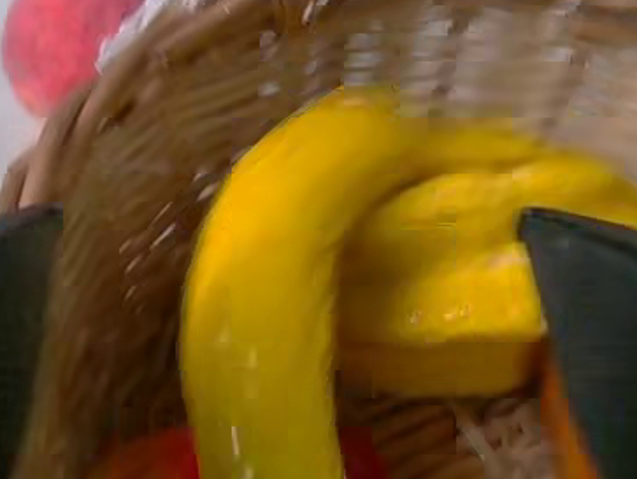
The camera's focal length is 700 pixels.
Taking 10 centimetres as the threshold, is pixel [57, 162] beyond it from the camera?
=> Yes.
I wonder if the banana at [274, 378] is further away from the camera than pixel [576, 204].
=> No.
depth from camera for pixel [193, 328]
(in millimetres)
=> Close to 139 millimetres.
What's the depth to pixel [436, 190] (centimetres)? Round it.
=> About 19 centimetres.
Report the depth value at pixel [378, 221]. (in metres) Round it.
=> Pixel [378, 221] sits about 0.18 metres away.
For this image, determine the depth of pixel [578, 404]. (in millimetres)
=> Close to 93 millimetres.
